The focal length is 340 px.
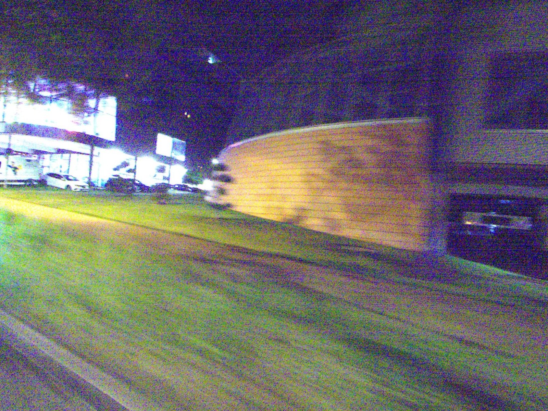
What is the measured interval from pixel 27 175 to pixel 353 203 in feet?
97.2

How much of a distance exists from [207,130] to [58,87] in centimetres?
4648

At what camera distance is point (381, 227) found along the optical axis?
12.5 m

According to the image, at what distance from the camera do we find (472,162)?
14.6m

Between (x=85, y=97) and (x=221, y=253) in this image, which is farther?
(x=85, y=97)

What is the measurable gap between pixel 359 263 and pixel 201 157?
4847cm

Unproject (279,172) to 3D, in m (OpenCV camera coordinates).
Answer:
(0.29, -1.53, 16.30)

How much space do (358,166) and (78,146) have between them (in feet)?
132

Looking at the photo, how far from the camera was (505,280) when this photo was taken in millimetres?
7980

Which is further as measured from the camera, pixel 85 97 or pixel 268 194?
pixel 268 194

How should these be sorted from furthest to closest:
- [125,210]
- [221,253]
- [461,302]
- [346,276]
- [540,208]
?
[540,208], [125,210], [221,253], [346,276], [461,302]

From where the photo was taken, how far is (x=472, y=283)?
24.9ft

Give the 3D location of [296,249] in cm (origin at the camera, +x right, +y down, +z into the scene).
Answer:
(69, 125, 1005)

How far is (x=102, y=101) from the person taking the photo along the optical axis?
489 inches

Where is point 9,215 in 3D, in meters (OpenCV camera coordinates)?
(-6.80, 0.25, 9.00)

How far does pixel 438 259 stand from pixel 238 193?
40.5 feet

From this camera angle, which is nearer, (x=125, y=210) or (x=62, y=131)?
(x=125, y=210)

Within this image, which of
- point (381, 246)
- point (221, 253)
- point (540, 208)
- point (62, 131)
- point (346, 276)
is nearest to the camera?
point (346, 276)

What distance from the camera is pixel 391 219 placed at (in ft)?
40.6

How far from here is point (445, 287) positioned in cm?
712

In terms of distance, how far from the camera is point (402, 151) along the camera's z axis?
13.0 meters

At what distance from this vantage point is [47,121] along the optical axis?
3533 cm

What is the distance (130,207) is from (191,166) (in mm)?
36392
